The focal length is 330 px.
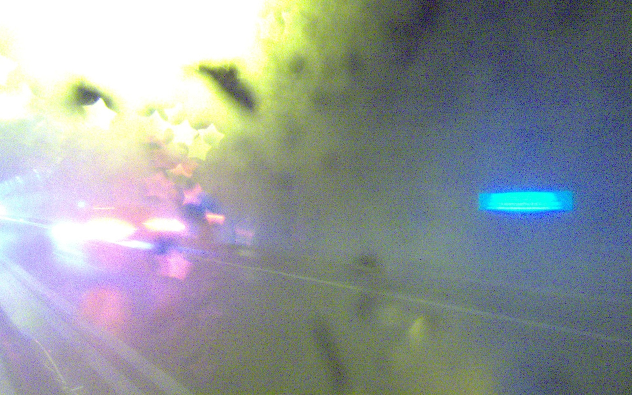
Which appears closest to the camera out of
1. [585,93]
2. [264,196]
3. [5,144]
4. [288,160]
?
[585,93]

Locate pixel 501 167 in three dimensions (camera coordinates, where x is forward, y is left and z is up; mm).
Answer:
(5641, -3272, 489)

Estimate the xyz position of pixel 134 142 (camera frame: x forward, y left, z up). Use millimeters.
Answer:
(15009, 8066, 2400)

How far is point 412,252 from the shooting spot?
255 inches

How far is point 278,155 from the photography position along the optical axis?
921 cm

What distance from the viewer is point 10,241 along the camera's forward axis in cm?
1423

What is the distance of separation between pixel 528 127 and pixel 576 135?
637mm

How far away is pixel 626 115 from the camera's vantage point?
4.57 metres

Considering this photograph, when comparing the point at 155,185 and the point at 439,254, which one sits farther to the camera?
the point at 155,185

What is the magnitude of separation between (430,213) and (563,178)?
84.6 inches

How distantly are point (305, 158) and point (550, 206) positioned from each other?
210 inches

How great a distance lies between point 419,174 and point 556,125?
2296 mm

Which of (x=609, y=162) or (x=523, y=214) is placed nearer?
(x=609, y=162)

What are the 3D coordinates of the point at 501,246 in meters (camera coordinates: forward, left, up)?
(5.54, -3.21, -0.83)

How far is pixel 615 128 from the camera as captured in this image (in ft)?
15.3

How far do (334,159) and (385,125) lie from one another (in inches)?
60.0

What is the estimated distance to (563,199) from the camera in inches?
200

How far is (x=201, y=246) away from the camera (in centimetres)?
477

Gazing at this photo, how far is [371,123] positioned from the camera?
7238 mm

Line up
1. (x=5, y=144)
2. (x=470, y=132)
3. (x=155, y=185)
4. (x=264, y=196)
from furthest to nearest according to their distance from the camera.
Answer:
(x=5, y=144) → (x=155, y=185) → (x=264, y=196) → (x=470, y=132)

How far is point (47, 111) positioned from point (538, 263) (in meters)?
15.7

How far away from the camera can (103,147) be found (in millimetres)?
17283
